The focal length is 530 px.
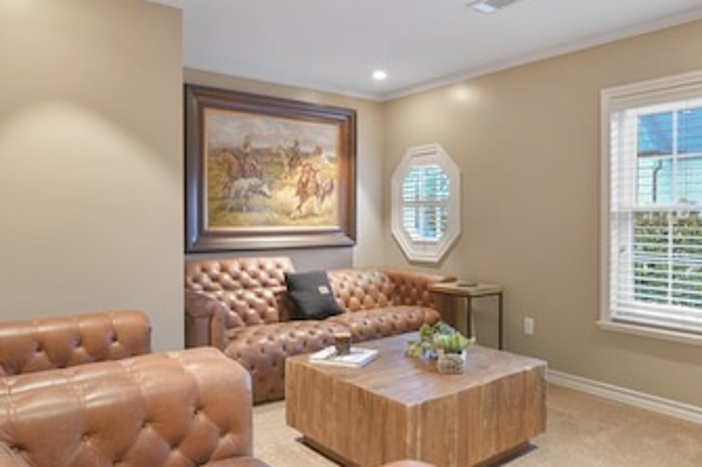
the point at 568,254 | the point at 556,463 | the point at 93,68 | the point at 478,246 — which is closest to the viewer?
the point at 556,463

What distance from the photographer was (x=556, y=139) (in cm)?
410

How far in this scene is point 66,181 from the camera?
125 inches

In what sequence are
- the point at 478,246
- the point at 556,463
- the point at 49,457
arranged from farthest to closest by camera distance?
the point at 478,246 > the point at 556,463 > the point at 49,457

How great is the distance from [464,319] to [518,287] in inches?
24.9

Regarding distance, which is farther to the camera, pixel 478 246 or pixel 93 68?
pixel 478 246

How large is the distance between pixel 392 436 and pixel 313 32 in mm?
2944

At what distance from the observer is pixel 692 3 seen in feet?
10.4

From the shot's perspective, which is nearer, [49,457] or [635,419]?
[49,457]

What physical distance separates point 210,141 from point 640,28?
11.6ft

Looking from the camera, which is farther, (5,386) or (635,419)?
(635,419)

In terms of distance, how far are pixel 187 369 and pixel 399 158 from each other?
4204 millimetres

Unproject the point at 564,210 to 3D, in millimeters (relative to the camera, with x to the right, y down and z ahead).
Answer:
(1705, -179, 4039)

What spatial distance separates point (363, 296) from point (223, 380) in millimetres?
3303

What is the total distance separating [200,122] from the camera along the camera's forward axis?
474 cm

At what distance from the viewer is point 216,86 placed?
4.91 m

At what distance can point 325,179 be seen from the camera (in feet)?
18.0

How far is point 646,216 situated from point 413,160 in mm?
2518

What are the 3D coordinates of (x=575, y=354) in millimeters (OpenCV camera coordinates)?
(1755, 943, 3954)

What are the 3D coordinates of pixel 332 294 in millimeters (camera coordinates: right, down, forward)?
(-136, 553, 4840)

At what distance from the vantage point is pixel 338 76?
205 inches

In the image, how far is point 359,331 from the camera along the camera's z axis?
4.29 metres

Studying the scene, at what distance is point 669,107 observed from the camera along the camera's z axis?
11.2 feet
